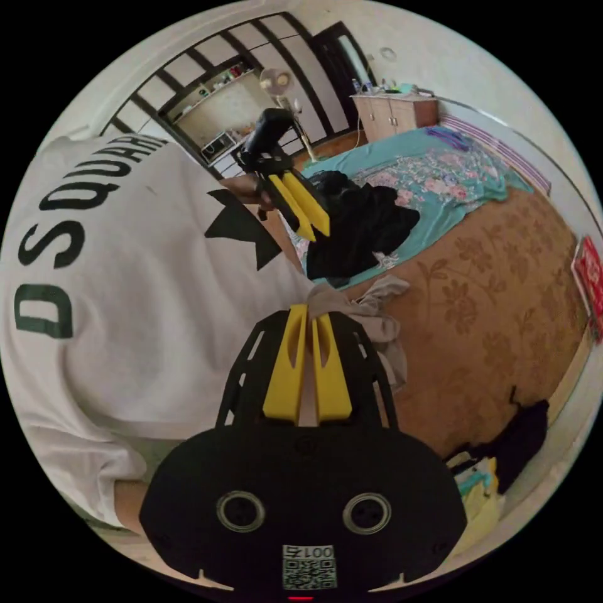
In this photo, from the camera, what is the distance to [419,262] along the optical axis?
0.698 m

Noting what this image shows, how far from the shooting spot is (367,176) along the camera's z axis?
1015mm

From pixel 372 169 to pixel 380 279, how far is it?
967 mm

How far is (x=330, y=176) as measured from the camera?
3.265 ft

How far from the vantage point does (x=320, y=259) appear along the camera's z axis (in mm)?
883

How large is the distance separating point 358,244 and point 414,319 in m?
0.445

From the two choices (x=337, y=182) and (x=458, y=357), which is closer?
(x=458, y=357)

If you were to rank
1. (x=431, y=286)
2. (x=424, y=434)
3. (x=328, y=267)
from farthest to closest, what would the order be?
(x=328, y=267)
(x=431, y=286)
(x=424, y=434)

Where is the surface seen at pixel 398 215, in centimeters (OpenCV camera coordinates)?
(51.1, -48.6, 79.5)

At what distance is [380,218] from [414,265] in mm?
310

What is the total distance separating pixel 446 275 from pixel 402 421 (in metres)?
0.641

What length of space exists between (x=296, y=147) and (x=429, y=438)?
4312 mm

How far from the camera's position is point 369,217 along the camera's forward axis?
0.836 metres

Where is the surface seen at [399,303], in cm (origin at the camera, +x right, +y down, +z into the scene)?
(40.7, -1.4, 68.2)

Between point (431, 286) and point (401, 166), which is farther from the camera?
point (401, 166)

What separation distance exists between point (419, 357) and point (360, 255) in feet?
1.717

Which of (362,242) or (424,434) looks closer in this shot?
(424,434)

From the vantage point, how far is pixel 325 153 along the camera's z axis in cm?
234.5

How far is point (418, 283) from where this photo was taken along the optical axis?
2.210 ft

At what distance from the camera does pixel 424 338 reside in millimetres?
598

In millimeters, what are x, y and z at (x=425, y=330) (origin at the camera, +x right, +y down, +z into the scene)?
(489, 94, 606)

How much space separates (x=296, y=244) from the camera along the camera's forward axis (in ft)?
3.369

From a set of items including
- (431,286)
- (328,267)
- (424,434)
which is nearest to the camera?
(424,434)
